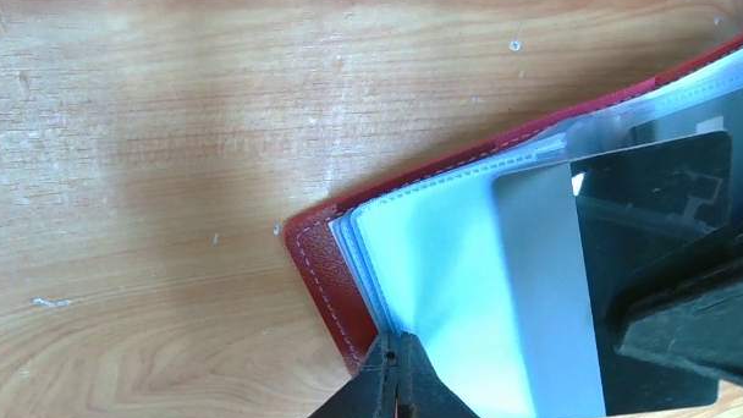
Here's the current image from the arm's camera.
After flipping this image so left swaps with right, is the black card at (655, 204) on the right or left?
left

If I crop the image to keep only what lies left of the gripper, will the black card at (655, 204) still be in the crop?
no

